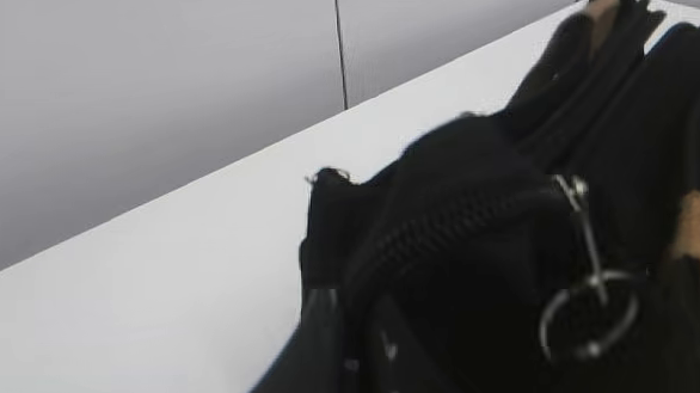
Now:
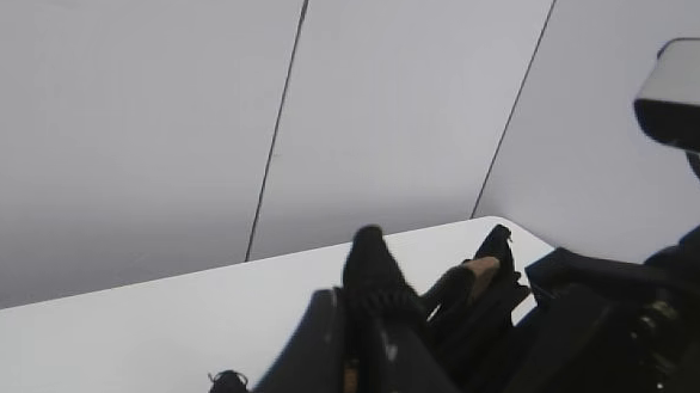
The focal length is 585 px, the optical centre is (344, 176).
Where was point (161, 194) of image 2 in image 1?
[243, 67]
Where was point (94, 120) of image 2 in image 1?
[151, 8]
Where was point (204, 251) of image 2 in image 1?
[304, 114]
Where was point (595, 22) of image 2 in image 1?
out of view
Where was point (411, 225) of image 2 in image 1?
[510, 30]
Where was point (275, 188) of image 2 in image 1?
[353, 30]
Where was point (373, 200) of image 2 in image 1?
[461, 14]
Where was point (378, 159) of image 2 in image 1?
out of view
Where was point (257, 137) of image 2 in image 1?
out of view
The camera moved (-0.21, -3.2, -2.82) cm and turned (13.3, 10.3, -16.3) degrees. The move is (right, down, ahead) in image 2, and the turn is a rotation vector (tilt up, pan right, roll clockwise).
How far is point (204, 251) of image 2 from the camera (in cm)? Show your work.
Same point in image 1: (304, 114)
Lens distortion: small
With the camera's turn undone = (304, 114) rotated by (-13.3, -10.3, 16.3) degrees = (197, 225)
Parallax in y = 225 - 251 = -26 px
Pixels from centre = 225 - 176 = 49 px
Depth = (focal length × move down - pixels from centre × move ahead) / parallax = (585 × (-3.2) - 49 × (-2.82)) / (-26) = (-1872 - (-138.18)) / (-26) = -1733.82 / (-26) = 66.7 cm
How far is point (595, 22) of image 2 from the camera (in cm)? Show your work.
Same point in image 1: out of view, so can't triangulate
Estimated depth ≈ 83.1 cm
